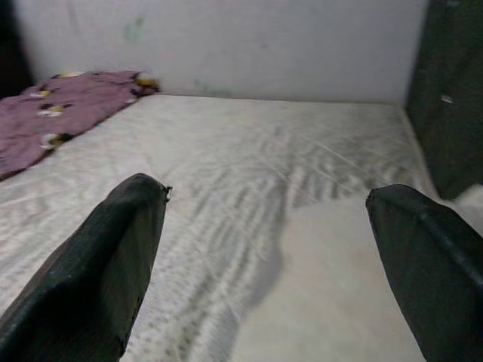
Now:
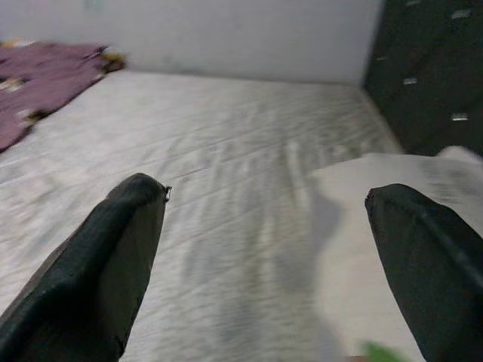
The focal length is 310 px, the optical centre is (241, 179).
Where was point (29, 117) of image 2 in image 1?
[54, 140]
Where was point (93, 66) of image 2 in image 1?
[128, 91]
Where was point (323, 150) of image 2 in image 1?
[332, 181]
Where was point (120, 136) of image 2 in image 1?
[124, 160]
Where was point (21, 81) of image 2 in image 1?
[62, 107]
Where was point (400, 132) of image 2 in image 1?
[434, 161]
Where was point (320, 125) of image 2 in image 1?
[339, 151]
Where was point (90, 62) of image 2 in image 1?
[126, 87]
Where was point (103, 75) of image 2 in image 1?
[135, 99]
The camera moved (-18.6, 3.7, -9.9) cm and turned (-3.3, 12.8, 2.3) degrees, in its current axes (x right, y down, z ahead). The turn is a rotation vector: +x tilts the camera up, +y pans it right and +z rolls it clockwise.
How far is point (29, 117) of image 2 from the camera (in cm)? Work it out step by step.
Same point in image 1: (54, 140)
Lens distortion: small
Corrected for the turn = (54, 140) rotated by (3.3, -12.8, -2.3) degrees = (-62, 123)
Shift in x = -62 - 29 = -91 px
Pixels from centre = -62 - 241 = -303 px
Depth = (focal length * move right - pixels from centre * move ahead) / shift = (310 * (-18.6) - (-303) * (-9.9)) / (-91) = (-5766 - 2999.7) / (-91) = -8765.7 / (-91) = 96.3 cm
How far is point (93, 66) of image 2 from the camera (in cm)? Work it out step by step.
Same point in image 1: (128, 91)
Lens distortion: small
Corrected for the turn = (128, 91) rotated by (3.3, -12.8, -2.3) degrees = (33, 66)
Shift in x = 33 - 93 = -60 px
Pixels from centre = 33 - 241 = -208 px
Depth = (focal length * move right - pixels from centre * move ahead) / shift = (310 * (-18.6) - (-208) * (-9.9)) / (-60) = (-5766 - 2059.2) / (-60) = -7825.2 / (-60) = 130.4 cm
